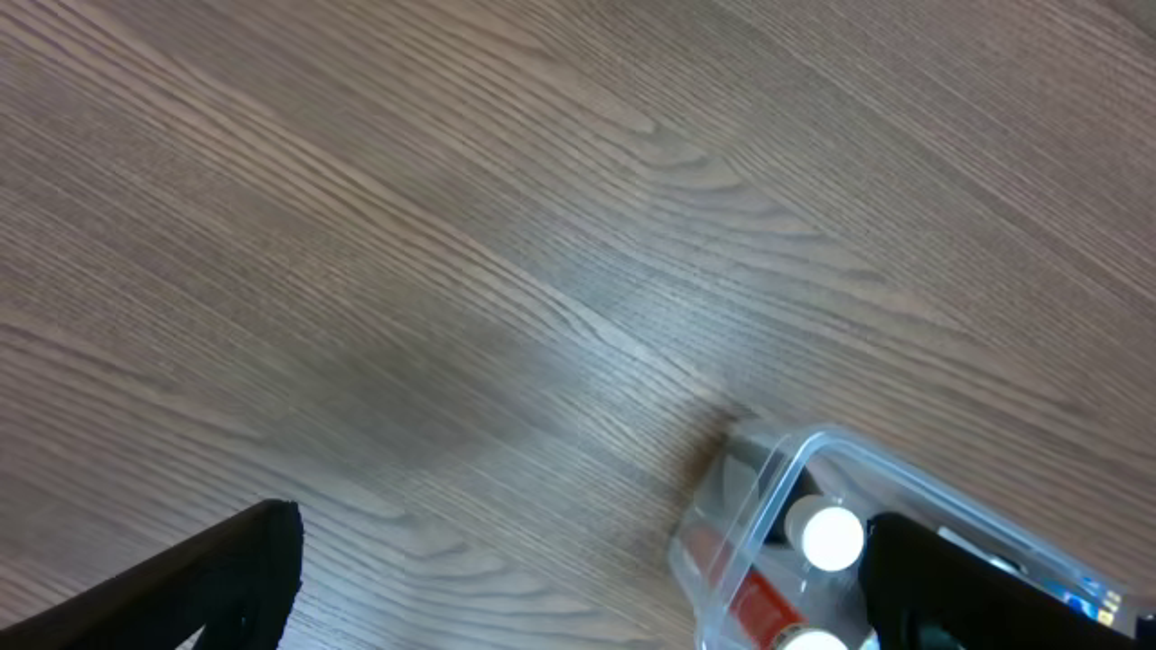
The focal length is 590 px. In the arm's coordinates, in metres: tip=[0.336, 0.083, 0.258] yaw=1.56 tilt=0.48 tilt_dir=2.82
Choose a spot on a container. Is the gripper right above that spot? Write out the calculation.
Container: pixel (773, 524)
Spot straight below the gripper: (510, 379)
Gap right in the picture ~ 0.124 m
Gap up in the picture ~ -0.063 m
Picture right, in the arm's axes = (cos(yaw), sin(yaw)) = (cos(1.56), sin(1.56)) = (0.011, 1.000)
Picture up, in the arm's axes = (-sin(yaw), cos(yaw)) = (-1.000, 0.011)
Move = gap right * picture right + gap up * picture up = 0.124 * (0.011, 1.000) + (-0.063) * (-1.000, 0.011) = (0.064, 0.123) m
Goal = tip + move = (0.336, 0.083) + (0.064, 0.123) = (0.400, 0.206) m
Length of the move = sqrt(0.064**2 + 0.123**2) = 0.139 m
Lined up (within 0.02 m)? 0.139 >= 0.02, so no
